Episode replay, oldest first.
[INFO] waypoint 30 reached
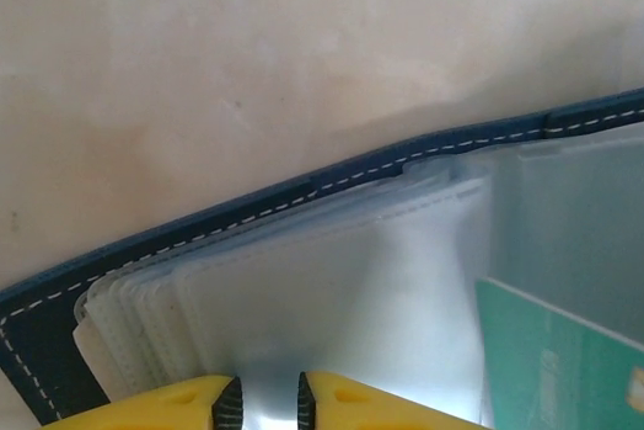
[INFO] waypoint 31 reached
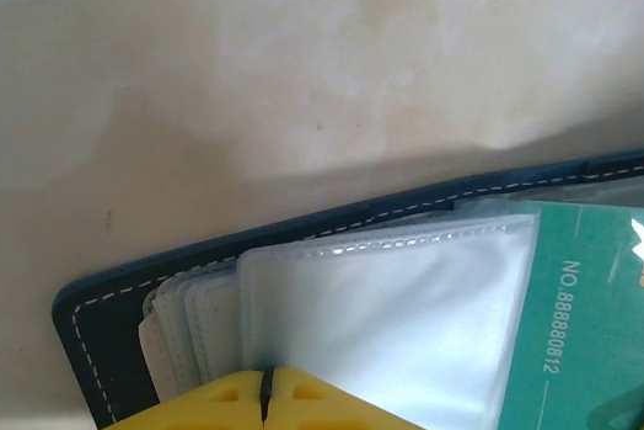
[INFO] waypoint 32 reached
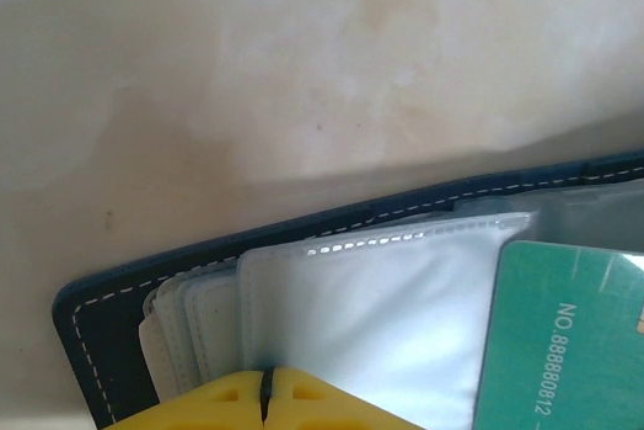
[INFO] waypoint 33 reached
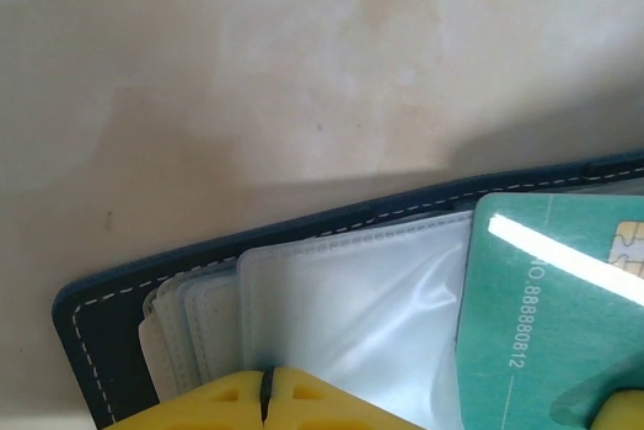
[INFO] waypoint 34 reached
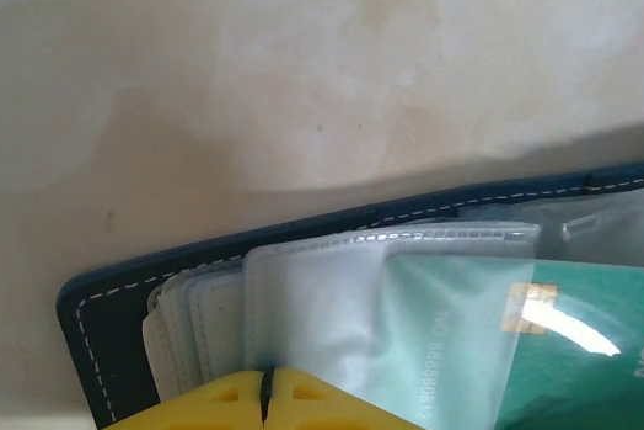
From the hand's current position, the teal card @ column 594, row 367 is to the right.
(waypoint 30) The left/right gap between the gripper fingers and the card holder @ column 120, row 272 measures 2.4 centimetres left.
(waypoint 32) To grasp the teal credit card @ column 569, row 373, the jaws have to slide right.
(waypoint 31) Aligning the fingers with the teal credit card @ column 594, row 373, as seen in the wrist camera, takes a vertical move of 0.5 centimetres up.
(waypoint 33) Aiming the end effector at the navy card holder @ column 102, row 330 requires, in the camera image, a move up.
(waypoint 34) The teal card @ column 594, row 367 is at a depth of 9.0 centimetres.
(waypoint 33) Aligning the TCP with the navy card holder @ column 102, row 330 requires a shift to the left.
